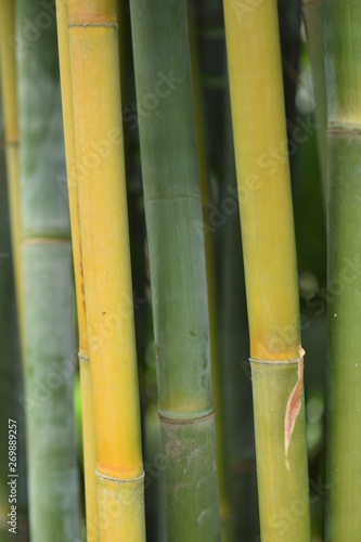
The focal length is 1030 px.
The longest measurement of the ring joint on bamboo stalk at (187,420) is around 5 cm.
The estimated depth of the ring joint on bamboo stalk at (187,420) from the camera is 94 cm.
